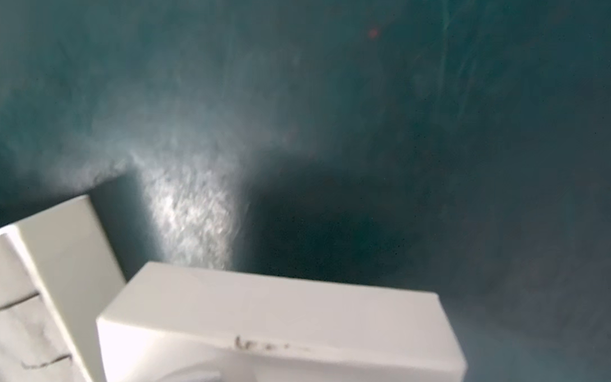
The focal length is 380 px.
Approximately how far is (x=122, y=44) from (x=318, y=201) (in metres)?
0.078

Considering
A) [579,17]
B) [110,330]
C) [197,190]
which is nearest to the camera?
[110,330]

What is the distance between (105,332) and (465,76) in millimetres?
104

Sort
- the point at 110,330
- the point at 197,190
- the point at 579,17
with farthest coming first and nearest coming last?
1. the point at 197,190
2. the point at 579,17
3. the point at 110,330

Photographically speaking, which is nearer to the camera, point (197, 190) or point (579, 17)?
point (579, 17)

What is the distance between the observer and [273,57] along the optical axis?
0.112 m

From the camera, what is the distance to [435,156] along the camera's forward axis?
0.373 feet

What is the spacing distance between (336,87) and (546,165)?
60 millimetres

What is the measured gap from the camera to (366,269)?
124 millimetres

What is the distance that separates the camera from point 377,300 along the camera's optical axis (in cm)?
8.0

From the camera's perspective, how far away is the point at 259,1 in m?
0.109

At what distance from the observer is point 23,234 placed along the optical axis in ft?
0.325

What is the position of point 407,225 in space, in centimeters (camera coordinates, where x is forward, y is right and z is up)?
(11.9, 3.0, -1.0)

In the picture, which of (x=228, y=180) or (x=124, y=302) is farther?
(x=228, y=180)

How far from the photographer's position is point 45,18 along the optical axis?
4.61 inches

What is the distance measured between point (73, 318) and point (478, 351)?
0.422 feet

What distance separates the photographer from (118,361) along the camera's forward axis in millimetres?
68

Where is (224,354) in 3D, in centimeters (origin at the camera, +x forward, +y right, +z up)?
(6.8, -1.5, -2.8)

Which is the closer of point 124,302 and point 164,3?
point 124,302

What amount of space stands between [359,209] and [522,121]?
0.047 metres

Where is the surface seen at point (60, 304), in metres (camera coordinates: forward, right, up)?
(0.105, -0.074, -0.032)

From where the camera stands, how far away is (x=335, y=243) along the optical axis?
0.123 m

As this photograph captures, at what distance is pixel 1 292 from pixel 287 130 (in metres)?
0.119
